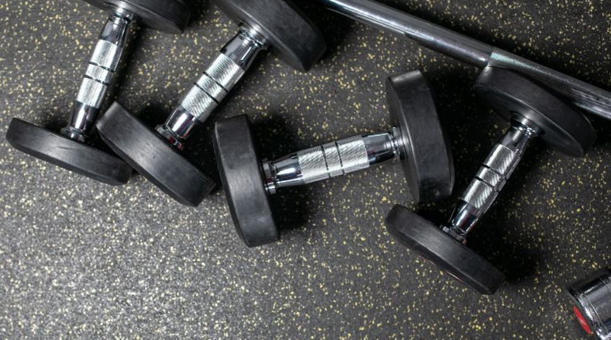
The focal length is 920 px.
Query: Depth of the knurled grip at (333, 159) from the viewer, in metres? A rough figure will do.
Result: 0.95
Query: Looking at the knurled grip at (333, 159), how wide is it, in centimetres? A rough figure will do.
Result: 3
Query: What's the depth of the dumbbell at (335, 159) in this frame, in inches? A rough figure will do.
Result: 37
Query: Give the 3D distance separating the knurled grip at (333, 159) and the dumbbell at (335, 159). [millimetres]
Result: 3
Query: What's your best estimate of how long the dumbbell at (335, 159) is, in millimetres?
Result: 225
